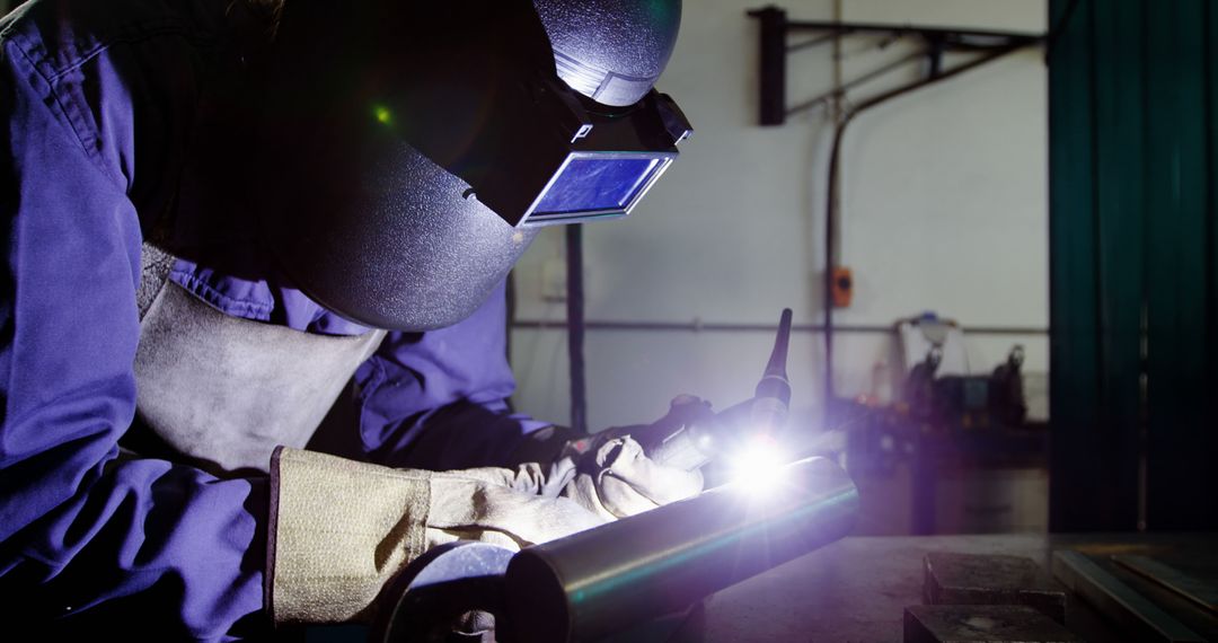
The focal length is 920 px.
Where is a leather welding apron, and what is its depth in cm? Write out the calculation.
Location: (228, 378)
Endpoints: (135, 358), (337, 397)
Apparent size = √((337 - 135)² + (397 - 358)²) = 206 px
Real size ≈ 17.1 cm
Depth = focal length · real size / apparent size = 920 · 17.1 / 206 = 76.4 cm
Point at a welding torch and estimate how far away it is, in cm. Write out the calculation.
Location: (727, 425)
Endpoints: (655, 461), (787, 379)
Apparent size = √((787 - 655)² + (461 - 379)²) = 155 px
Real size ≈ 12.1 cm
Depth = focal length · real size / apparent size = 920 · 12.1 / 155 = 71.8 cm
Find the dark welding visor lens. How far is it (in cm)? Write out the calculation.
Location: (597, 185)
Endpoints: (527, 214), (674, 155)
Apparent size = √((674 - 527)² + (214 - 155)²) = 158 px
Real size ≈ 10.5 cm
Depth = focal length · real size / apparent size = 920 · 10.5 / 158 = 61.1 cm
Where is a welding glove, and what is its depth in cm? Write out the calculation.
Location: (389, 526)
Endpoints: (270, 548), (606, 519)
Apparent size = √((606 - 270)² + (548 - 519)²) = 337 px
Real size ≈ 22.1 cm
Depth = focal length · real size / apparent size = 920 · 22.1 / 337 = 60.3 cm
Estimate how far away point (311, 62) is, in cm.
59.3
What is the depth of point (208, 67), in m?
0.647
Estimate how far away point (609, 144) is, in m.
0.575
